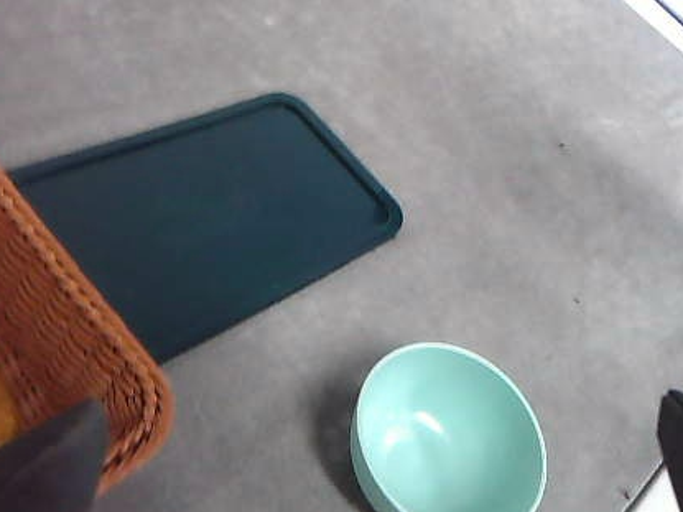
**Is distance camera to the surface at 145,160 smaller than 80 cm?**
Yes.

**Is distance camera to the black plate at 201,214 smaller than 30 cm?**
No.

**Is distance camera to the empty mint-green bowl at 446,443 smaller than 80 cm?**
Yes.

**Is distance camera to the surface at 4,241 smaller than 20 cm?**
No.

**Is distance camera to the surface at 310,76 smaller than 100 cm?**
Yes.

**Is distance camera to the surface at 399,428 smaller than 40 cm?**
No.

